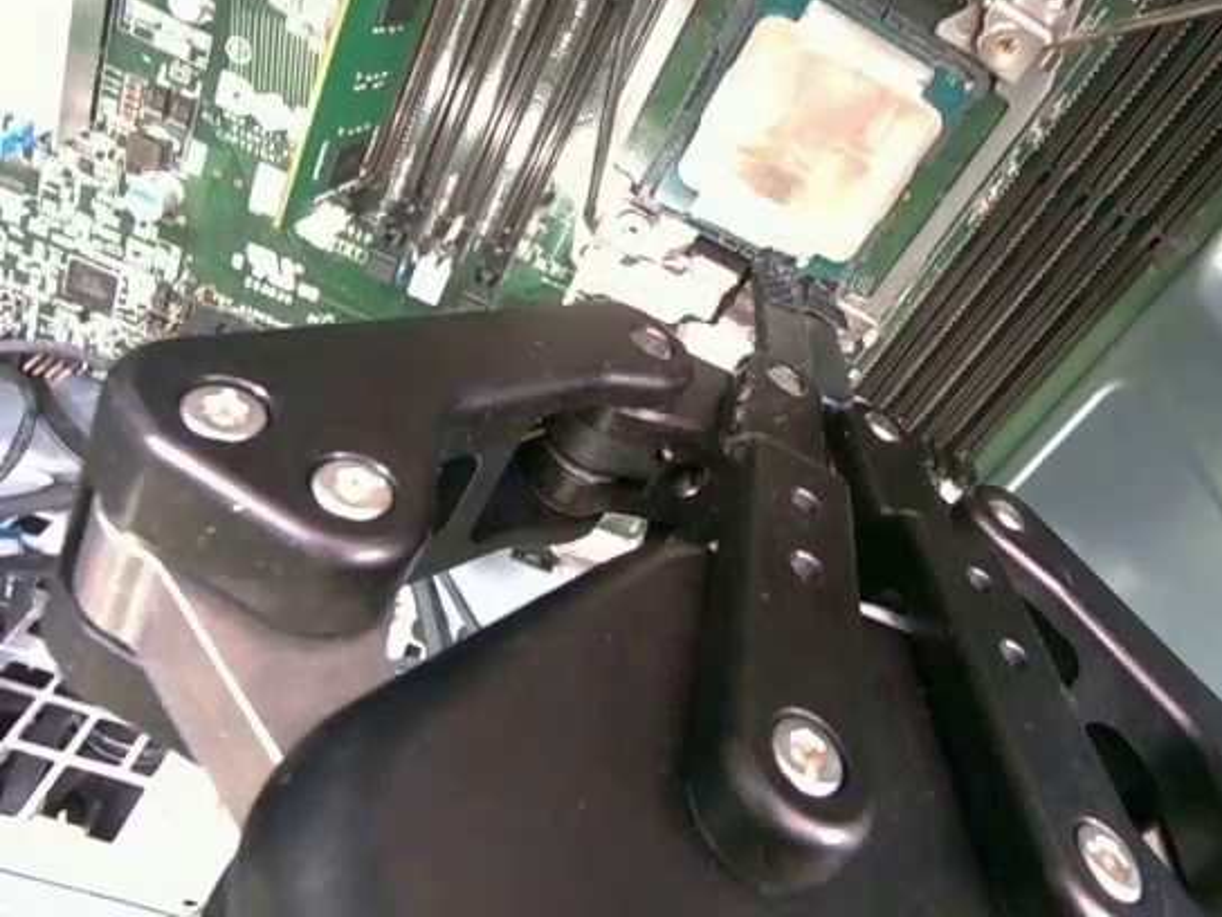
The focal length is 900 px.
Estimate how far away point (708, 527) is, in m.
0.094
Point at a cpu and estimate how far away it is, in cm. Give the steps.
Pixel: (814, 131)
Edges: (749, 240), (874, 34)
Span in pixels = √((874 - 749)² + (240 - 34)²) = 241 px
Real span ≈ 4.8 cm
Depth = focal length × real span / span in pixels = 900 × 4.8 / 241 = 17.9 cm
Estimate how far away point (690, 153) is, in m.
0.182
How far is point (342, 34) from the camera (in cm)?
14.6
